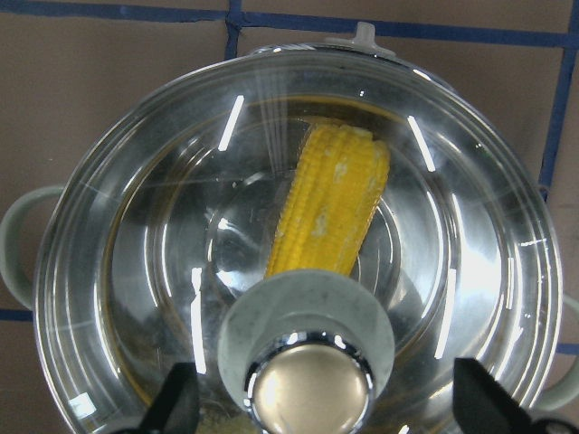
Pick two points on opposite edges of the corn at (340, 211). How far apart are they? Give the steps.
True size ≈ 4.9 cm
Edges: (288, 194), (370, 221)
Size in the image = √((370 - 288)² + (221 - 194)²) = 86 px
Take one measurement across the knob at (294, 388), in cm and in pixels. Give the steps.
True size ≈ 4.1 cm
Edges: (250, 388), (372, 388)
Size in the image = 372 - 250 = 122 px
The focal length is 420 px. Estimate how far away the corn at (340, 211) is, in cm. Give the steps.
Depth = focal length · true size / size in the image = 420 · 4.9 / 86 = 23.9 cm
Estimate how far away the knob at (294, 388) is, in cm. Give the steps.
Depth = focal length · true size / size in the image = 420 · 4.1 / 122 = 14.1 cm
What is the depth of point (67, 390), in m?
0.203
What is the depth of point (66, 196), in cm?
18.7
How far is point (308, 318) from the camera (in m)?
0.149
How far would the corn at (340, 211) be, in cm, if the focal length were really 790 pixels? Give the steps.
Depth = focal length · true size / size in the image = 790 · 4.9 / 86 = 45.0 cm
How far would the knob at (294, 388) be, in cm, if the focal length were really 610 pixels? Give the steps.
Depth = focal length · true size / size in the image = 610 · 4.1 / 122 = 20.5 cm
